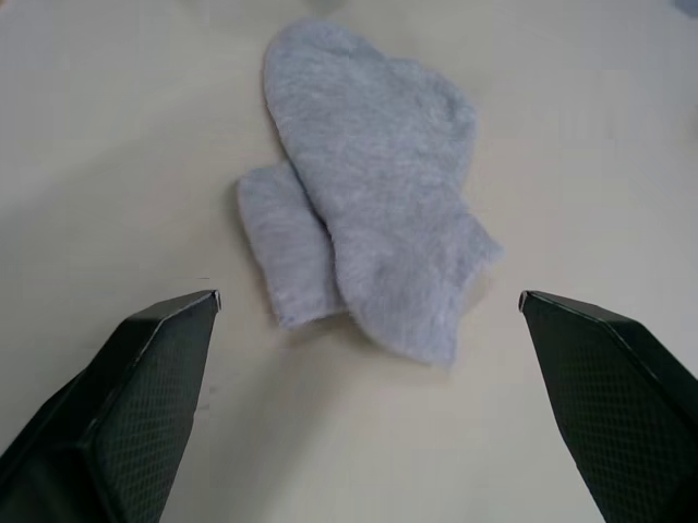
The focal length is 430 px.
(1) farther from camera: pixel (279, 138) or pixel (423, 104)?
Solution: pixel (423, 104)
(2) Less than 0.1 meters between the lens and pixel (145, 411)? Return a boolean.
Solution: true
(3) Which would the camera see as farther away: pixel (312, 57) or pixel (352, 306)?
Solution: pixel (312, 57)
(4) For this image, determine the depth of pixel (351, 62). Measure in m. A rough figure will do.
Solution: 0.22 meters
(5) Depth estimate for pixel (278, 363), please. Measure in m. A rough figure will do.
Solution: 0.14 meters
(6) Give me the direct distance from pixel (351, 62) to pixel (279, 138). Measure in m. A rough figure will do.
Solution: 0.07 meters
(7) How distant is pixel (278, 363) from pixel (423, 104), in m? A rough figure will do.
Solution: 0.16 meters
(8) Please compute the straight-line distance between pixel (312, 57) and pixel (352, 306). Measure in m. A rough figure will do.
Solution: 0.14 meters
